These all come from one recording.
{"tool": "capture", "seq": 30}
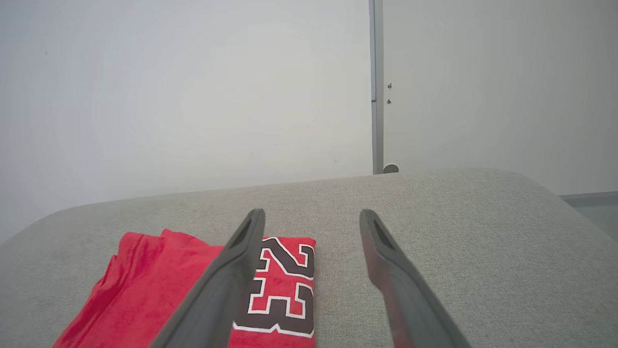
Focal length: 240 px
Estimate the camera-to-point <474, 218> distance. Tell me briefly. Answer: It's 12.4 inches away.
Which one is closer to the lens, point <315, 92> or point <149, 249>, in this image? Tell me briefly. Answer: Point <149, 249>.
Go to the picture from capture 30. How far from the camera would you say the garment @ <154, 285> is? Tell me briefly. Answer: It's about 9.0 inches away.
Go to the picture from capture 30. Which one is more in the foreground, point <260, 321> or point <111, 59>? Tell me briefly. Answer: Point <260, 321> is nearer.
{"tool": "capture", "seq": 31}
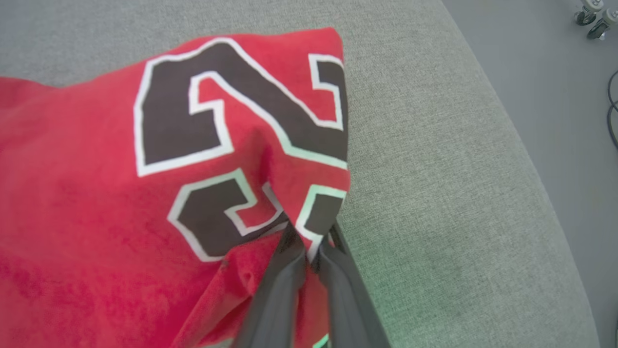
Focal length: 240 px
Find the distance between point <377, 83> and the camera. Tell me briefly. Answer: Looks like 6.3 inches.
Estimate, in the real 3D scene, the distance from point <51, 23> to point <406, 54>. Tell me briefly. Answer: It's about 10.3 inches.
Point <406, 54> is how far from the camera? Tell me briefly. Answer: Close to 6.6 inches.
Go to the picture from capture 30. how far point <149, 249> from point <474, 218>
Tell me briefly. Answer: It comes to 15.6 inches.
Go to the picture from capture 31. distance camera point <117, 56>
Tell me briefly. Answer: It's roughly 6.2 inches from the lens.
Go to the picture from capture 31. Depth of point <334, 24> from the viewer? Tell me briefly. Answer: 6.8 inches or so.
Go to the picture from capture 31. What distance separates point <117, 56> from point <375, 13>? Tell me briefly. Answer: approx 7.2 inches
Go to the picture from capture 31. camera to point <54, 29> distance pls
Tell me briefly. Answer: 6.5 inches, roughly.
